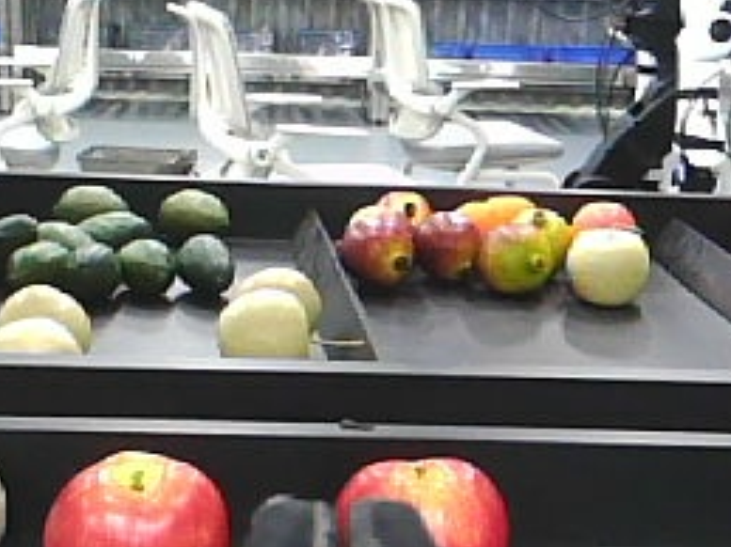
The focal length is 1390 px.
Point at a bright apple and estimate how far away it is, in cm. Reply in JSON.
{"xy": [139, 523], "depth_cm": 71.5}
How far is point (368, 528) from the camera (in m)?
0.113
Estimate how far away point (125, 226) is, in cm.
145.6
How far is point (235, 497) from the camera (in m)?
0.850
